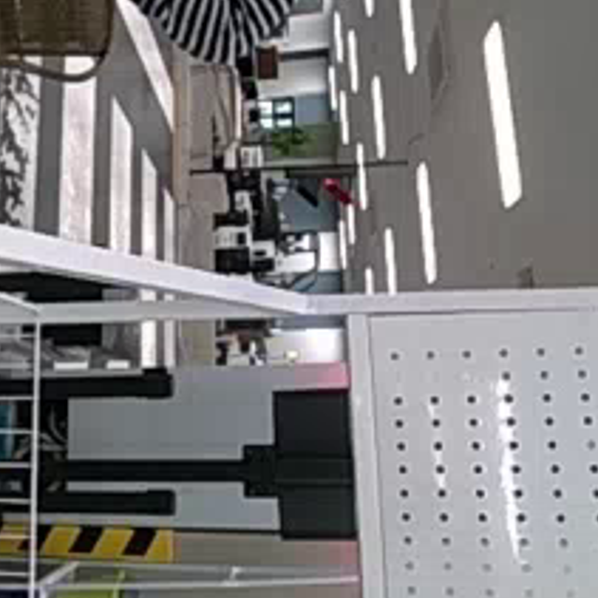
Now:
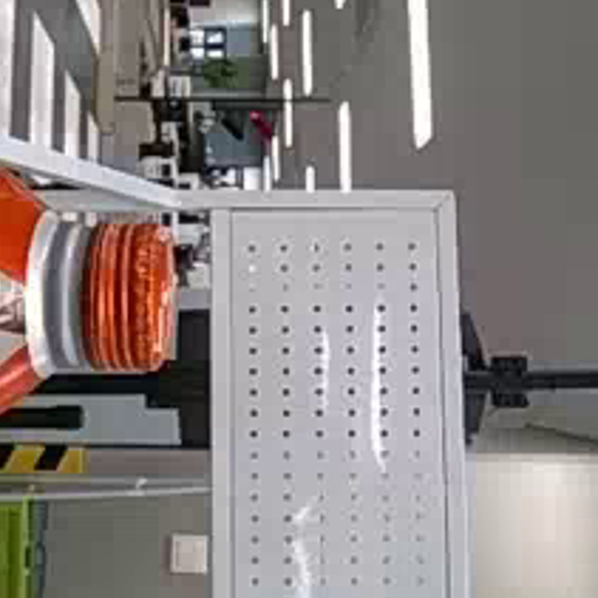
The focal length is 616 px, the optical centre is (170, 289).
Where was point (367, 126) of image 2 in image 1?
[447, 187]
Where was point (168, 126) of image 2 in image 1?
[242, 195]
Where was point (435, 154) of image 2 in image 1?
[526, 212]
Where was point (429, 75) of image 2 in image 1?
[513, 133]
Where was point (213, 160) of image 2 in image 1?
[288, 226]
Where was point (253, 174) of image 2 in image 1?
[328, 238]
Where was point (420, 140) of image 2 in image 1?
[509, 199]
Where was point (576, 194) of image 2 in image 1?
out of view
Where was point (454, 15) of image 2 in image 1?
[537, 73]
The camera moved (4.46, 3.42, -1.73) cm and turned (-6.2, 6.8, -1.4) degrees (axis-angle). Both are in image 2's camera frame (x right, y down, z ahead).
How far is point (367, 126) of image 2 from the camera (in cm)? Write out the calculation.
Match in image 1: (447, 187)
Lens distortion: small
Without the rotation = (447, 187) rotated by (6.2, -6.8, 1.4) degrees = (371, 129)
Disparity in x = 371 − 367 = 4 px, too small to triangulate
Depth by eye ≈ 545.9 cm
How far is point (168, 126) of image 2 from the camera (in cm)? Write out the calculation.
Match in image 1: (242, 195)
Lens distortion: small
Without the rotation = (242, 195) rotated by (6.2, -6.8, 1.4) degrees = (172, 127)
Disparity in x = 172 − 168 = 4 px, too small to triangulate
Depth by eye ≈ 851.9 cm
